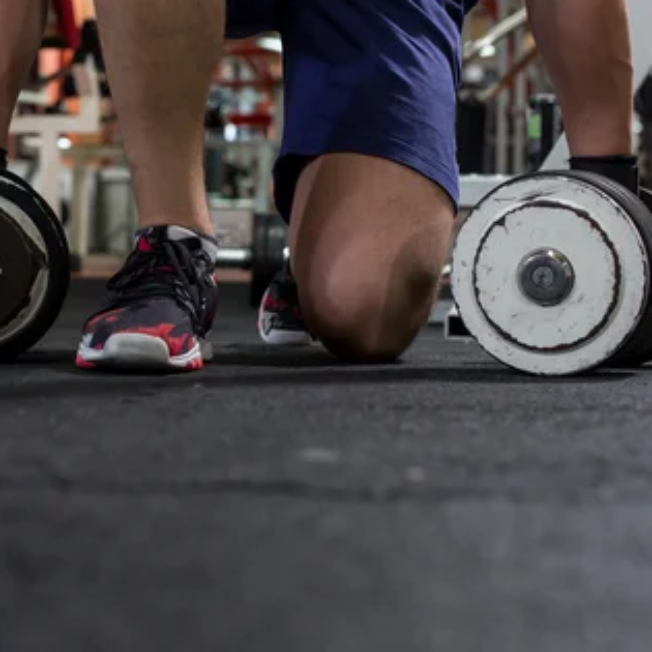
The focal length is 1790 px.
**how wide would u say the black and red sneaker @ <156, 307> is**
0.11 m

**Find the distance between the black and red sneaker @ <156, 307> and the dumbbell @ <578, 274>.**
0.36 m

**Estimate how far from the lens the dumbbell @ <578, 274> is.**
1.53 m

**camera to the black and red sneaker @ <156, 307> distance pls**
1.56 m

